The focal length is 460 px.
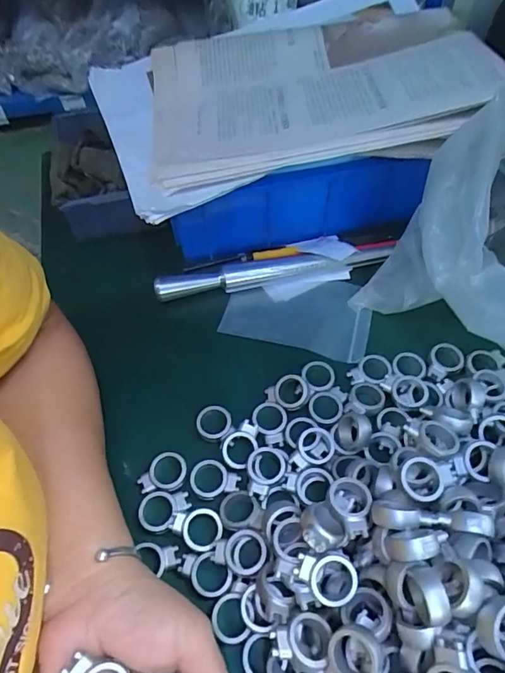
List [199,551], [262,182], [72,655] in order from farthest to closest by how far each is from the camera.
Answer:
[262,182] → [199,551] → [72,655]

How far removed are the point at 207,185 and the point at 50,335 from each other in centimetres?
15.8

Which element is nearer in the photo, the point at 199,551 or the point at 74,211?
the point at 199,551

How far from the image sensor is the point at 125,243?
1.550 ft

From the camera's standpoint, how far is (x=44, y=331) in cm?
32.3

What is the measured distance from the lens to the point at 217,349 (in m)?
0.393

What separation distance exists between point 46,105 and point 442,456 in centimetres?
262.7

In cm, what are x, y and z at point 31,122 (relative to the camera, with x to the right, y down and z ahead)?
(-105.2, -101.8, 219.8)

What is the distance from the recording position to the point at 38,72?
93.85 inches

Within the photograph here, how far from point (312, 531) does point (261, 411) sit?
11.0 centimetres

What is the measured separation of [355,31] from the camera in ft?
1.383

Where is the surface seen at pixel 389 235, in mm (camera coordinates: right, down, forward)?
(130, -96, 438)

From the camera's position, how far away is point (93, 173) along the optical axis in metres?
0.443

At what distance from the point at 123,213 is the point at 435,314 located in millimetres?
296

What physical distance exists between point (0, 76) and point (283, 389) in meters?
2.534

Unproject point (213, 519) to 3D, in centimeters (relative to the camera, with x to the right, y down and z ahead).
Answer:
(-2.5, 12.0, 30.2)

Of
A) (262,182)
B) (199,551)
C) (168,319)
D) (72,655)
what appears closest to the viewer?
(72,655)

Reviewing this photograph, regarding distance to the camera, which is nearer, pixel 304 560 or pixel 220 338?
pixel 304 560

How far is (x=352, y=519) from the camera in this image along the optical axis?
10.41 inches

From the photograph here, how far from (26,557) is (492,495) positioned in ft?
0.898

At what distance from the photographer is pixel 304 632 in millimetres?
257

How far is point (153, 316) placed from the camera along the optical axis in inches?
16.30

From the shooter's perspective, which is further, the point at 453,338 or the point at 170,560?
the point at 453,338
